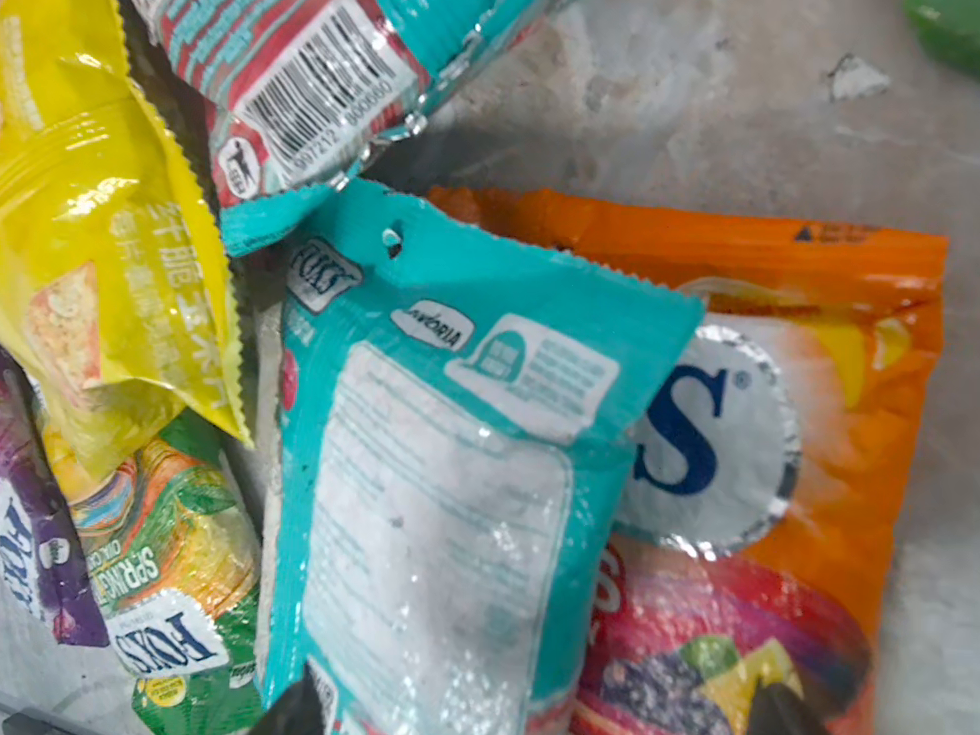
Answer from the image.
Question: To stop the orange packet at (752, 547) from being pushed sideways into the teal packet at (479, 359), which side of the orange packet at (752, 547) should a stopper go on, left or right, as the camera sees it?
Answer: left

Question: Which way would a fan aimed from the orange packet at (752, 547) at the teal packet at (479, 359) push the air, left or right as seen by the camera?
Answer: left

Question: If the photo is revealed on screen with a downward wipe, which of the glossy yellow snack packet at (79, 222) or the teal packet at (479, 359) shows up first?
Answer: the glossy yellow snack packet

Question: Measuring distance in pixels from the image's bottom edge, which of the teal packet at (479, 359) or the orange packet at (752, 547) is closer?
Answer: the orange packet

